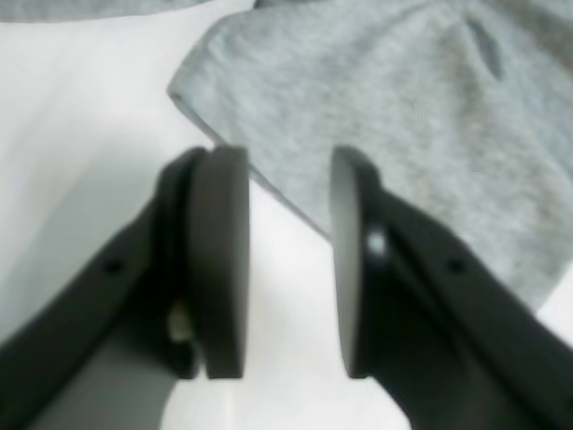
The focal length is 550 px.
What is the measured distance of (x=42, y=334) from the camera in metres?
0.069

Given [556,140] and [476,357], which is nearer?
[476,357]

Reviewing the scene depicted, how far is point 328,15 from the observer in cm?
22.6

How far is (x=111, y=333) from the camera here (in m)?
0.071

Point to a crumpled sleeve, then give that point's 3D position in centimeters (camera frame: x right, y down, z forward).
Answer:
(404, 112), at (4.7, -4.1, 21.8)

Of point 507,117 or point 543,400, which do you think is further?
point 507,117

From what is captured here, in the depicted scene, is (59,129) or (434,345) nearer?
(434,345)

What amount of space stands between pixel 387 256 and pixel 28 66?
0.228 metres

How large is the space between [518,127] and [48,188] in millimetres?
195

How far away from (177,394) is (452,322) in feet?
0.525

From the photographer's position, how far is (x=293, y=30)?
9.00 inches

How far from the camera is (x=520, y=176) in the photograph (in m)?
0.203

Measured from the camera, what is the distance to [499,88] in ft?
0.703

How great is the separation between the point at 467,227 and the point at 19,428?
175mm

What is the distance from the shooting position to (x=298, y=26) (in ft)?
0.749

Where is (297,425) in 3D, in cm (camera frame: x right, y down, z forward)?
(0.4, 7.7, 19.9)

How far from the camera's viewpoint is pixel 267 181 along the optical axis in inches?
8.67

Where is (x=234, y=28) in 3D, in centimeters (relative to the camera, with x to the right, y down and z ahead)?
(-2.2, -7.9, 23.2)
